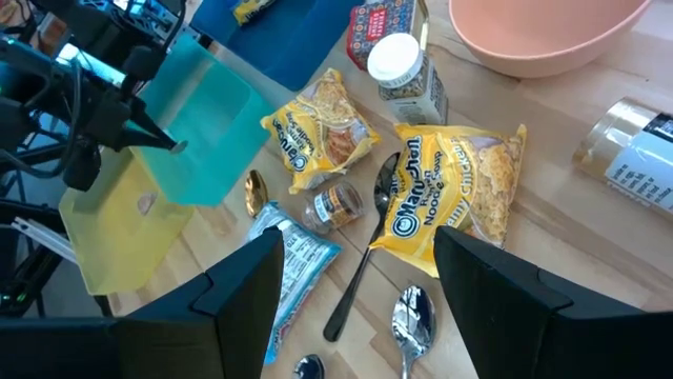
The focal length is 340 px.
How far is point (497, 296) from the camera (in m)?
0.07
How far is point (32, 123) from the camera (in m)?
0.32
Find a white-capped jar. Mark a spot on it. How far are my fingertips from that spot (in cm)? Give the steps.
Where the fingertips would meet: pixel (367, 246), depth ≈ 10.9 cm
White-capped jar: pixel (401, 67), depth ≈ 27.2 cm
Forward = object depth - fingertip depth = 27.2 - 10.9 = 16.3 cm
Right of the fingertips ≈ 4.3 cm
Down from the fingertips ≈ -11.4 cm
Straight-line distance = √(forward² + right² + down²) = √(16.3² + 4.3² + (-11.4)²) = 20.4 cm
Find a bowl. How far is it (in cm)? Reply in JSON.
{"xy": [533, 38], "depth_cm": 32.5}
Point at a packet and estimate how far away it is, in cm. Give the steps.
Location: (459, 164)
Edges: (392, 183), (508, 207)
Size in pixels = √((508 - 392)² + (207 - 183)²) = 118 px
Actual size ≈ 9.8 cm
Distance from the camera = focal length × actual size / size in pixels = 340 × 9.8 / 118 = 28.2 cm
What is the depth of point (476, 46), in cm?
27.8
